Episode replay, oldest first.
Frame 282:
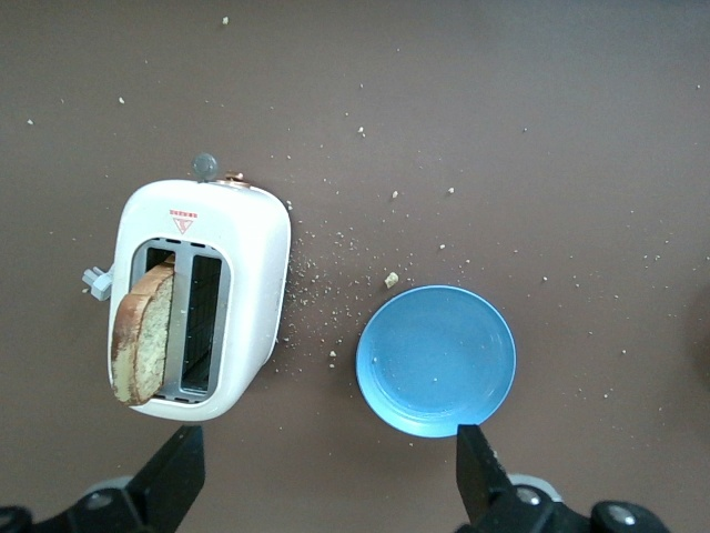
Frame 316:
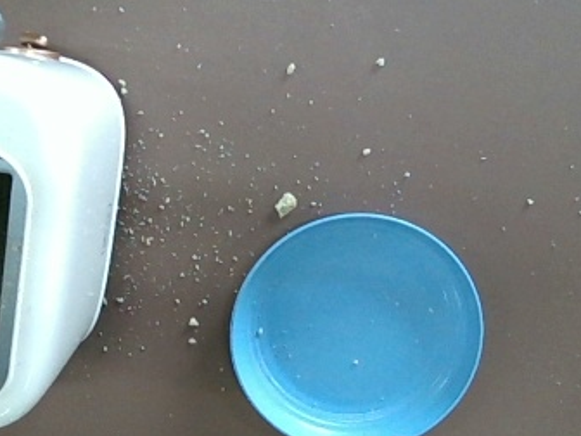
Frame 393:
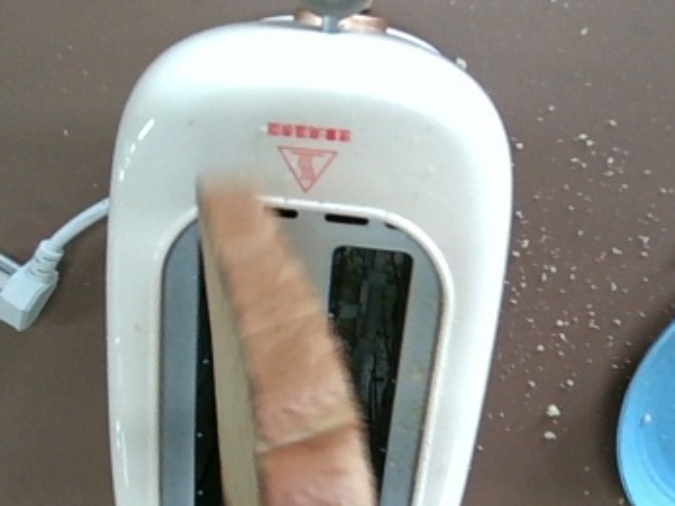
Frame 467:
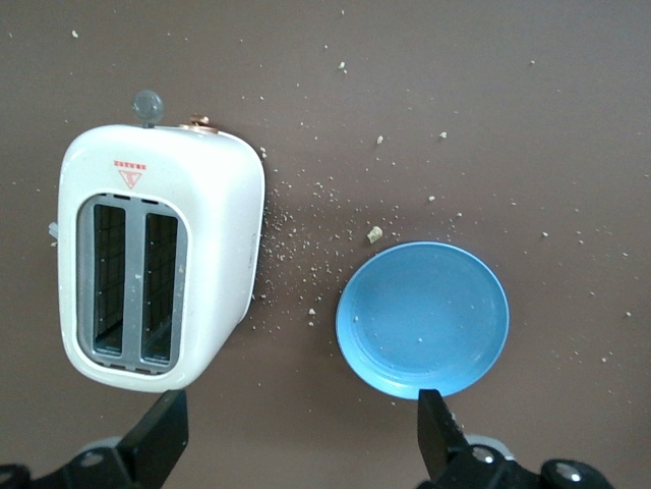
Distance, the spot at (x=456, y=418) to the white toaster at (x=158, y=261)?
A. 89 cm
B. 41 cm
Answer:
B. 41 cm
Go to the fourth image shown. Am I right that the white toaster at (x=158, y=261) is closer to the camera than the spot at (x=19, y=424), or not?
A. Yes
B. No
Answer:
A. Yes
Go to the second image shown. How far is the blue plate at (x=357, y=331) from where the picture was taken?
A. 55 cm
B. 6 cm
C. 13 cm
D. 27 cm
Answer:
A. 55 cm
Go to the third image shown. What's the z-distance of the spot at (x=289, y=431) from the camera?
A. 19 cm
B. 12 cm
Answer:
B. 12 cm
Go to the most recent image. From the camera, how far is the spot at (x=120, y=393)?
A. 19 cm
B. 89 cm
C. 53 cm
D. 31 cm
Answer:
C. 53 cm
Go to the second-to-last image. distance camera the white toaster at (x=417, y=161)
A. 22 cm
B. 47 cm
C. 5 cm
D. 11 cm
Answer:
A. 22 cm
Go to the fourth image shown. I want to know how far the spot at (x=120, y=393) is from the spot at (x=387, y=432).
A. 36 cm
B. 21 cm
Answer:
A. 36 cm
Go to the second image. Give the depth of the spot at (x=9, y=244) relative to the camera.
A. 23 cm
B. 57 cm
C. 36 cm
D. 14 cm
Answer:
C. 36 cm
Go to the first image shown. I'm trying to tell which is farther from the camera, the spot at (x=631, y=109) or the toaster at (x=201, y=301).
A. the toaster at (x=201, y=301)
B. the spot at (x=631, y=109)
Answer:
B. the spot at (x=631, y=109)
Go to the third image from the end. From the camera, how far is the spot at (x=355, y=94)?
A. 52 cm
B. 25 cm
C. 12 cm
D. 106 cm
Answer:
A. 52 cm
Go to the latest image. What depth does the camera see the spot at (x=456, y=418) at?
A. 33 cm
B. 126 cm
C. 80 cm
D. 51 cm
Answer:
D. 51 cm
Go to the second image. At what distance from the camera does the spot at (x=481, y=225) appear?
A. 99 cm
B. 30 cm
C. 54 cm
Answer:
C. 54 cm
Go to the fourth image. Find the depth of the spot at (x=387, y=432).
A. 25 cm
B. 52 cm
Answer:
B. 52 cm
